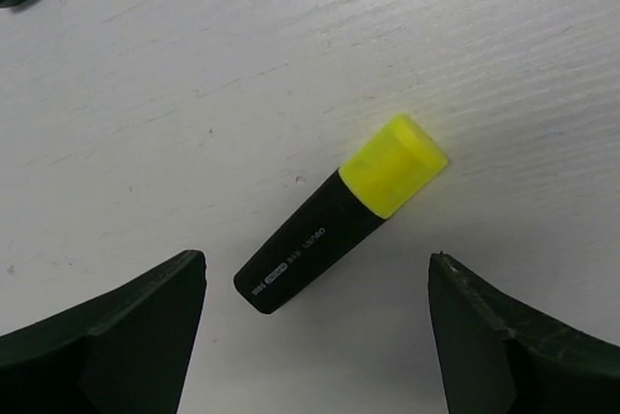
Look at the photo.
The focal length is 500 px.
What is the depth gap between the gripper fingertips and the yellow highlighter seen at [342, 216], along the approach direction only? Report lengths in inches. 1.4
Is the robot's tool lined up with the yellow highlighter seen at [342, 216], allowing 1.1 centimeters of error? no
